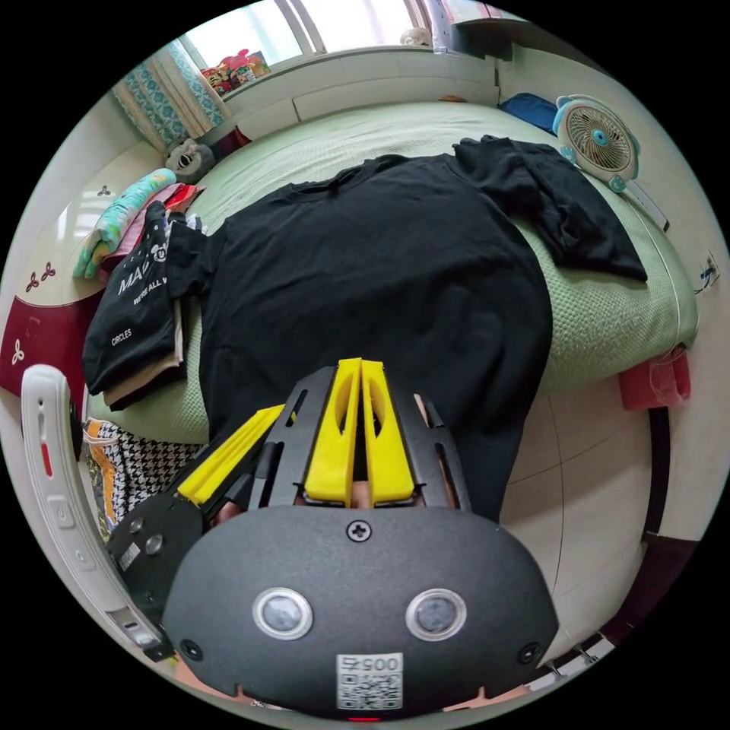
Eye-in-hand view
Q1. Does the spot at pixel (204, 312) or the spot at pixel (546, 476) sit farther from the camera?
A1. the spot at pixel (546, 476)

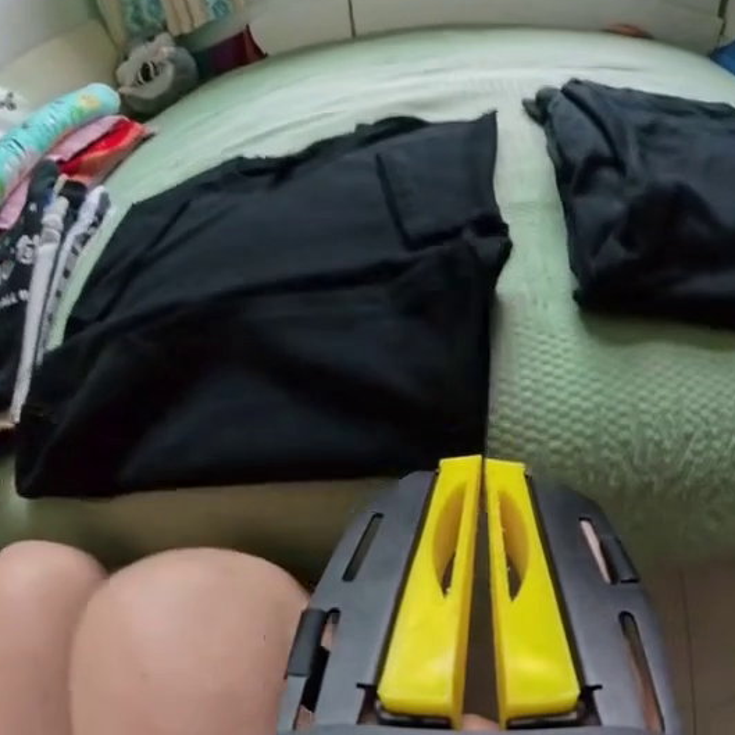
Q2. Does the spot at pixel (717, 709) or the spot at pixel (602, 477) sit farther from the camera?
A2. the spot at pixel (717, 709)

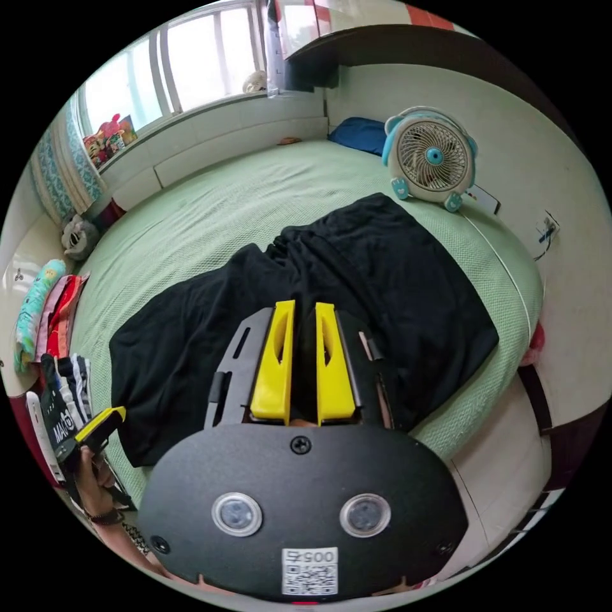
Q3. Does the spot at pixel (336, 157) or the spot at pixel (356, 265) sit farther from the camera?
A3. the spot at pixel (336, 157)

